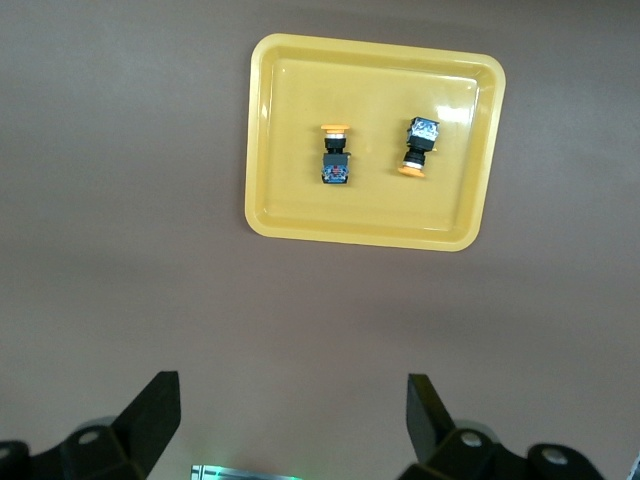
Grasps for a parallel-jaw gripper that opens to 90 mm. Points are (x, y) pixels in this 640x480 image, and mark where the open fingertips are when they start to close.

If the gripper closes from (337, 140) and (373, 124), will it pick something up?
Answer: No

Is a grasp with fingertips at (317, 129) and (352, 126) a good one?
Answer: Yes

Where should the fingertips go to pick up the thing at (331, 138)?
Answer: [[316, 155], [356, 155]]

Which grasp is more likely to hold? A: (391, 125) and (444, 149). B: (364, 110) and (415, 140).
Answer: A

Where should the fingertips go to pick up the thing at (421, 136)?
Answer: [[396, 142], [434, 152]]

